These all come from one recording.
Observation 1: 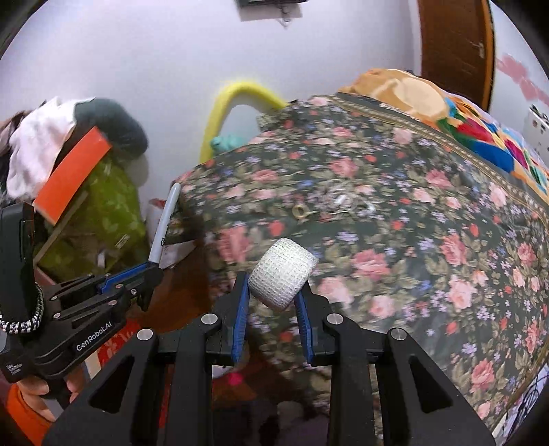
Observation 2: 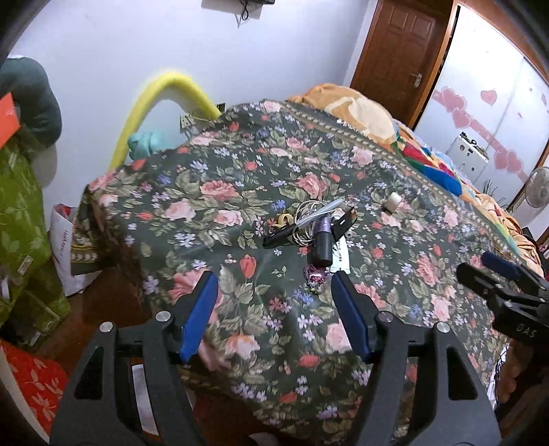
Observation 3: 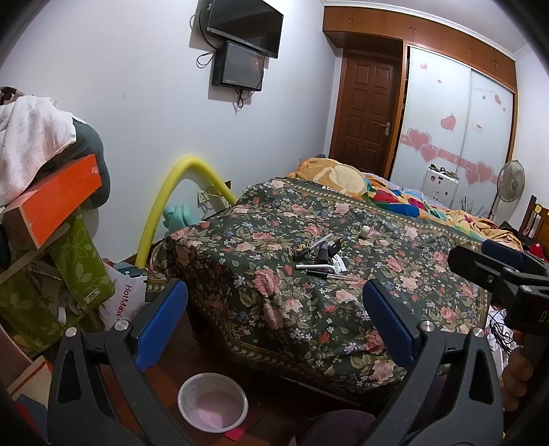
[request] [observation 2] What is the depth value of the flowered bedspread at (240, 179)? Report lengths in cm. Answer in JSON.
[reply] {"value_cm": 33.7}
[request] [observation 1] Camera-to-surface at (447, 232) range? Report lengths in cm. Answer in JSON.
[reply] {"value_cm": 26.6}
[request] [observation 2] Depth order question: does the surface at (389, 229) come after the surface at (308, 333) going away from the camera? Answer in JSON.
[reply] {"value": true}
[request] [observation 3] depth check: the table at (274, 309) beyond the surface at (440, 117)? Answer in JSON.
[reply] {"value": false}
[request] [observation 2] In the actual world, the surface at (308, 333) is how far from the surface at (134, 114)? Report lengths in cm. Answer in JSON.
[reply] {"value_cm": 97.3}
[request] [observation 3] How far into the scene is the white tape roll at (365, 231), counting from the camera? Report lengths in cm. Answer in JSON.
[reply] {"value_cm": 62.7}
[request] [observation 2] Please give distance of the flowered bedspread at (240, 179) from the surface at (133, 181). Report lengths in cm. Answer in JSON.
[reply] {"value_cm": 18.3}
